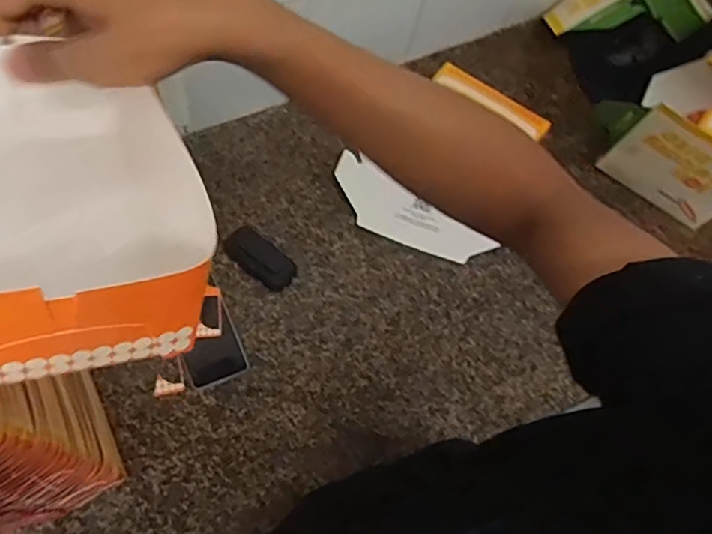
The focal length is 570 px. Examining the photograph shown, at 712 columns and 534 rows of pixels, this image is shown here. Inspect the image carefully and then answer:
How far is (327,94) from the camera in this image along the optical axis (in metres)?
0.32

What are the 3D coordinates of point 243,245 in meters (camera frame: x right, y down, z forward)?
(-0.164, -0.031, 0.812)

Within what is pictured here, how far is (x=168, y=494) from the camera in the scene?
67.3 centimetres

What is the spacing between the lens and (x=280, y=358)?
2.497ft

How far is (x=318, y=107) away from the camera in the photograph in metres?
0.33

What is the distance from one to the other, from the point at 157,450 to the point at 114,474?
86 millimetres

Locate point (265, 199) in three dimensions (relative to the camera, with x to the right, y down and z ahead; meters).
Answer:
(-0.138, -0.103, 0.852)

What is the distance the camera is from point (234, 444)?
0.71m

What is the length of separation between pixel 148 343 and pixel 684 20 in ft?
3.27

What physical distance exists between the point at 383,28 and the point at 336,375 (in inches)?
22.29

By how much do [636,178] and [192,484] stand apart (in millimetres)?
768

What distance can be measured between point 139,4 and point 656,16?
35.91 inches

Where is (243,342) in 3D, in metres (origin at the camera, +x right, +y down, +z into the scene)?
(-0.153, 0.102, 0.758)

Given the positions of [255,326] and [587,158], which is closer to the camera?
[255,326]

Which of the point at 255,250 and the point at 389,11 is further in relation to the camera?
the point at 389,11

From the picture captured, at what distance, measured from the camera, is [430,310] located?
819 mm

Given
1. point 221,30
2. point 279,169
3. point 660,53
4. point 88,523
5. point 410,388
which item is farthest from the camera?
point 660,53

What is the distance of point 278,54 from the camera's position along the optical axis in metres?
0.30

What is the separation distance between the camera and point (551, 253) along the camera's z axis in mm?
391

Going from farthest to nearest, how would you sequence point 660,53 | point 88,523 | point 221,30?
point 660,53, point 88,523, point 221,30

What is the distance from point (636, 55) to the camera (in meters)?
1.00

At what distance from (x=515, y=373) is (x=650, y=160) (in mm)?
362
